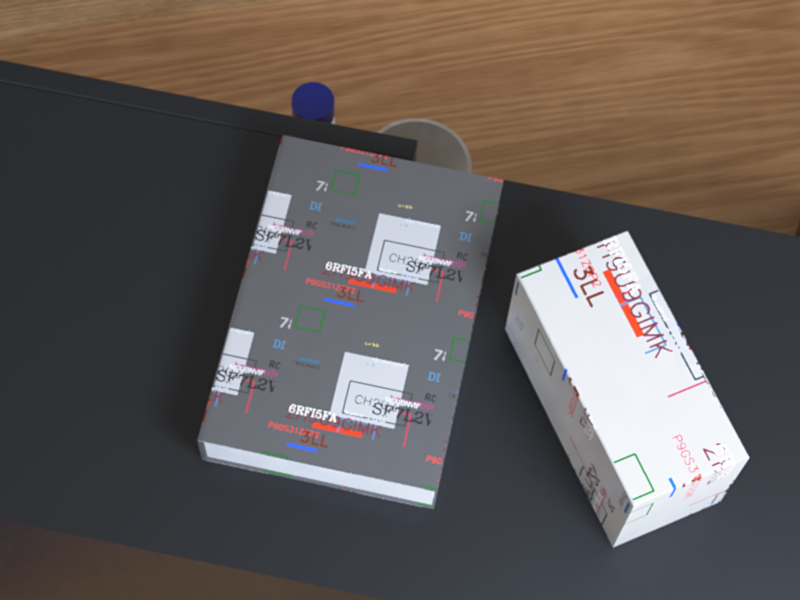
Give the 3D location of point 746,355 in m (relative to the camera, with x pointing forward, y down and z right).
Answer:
(0.941, 0.030, 0.188)

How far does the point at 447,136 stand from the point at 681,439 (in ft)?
1.862

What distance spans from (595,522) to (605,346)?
101 millimetres

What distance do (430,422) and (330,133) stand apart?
7.72 inches

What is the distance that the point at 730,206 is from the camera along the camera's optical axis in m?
1.437

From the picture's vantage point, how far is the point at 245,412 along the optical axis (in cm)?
88.8

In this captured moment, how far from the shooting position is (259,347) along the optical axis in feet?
2.960

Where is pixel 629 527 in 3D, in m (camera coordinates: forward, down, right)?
(0.868, 0.114, 0.115)

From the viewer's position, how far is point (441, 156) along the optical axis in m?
1.389

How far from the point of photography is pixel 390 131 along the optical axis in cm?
136.4

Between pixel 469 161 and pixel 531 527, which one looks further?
pixel 469 161

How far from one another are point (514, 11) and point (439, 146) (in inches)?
7.63

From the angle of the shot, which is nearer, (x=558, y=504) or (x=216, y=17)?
(x=558, y=504)

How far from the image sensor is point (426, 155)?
1.398m

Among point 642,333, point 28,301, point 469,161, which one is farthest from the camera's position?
point 469,161

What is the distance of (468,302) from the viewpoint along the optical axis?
91.5 centimetres

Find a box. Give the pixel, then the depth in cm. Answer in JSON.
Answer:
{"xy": [622, 388], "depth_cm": 85.2}

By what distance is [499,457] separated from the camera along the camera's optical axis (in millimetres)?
914
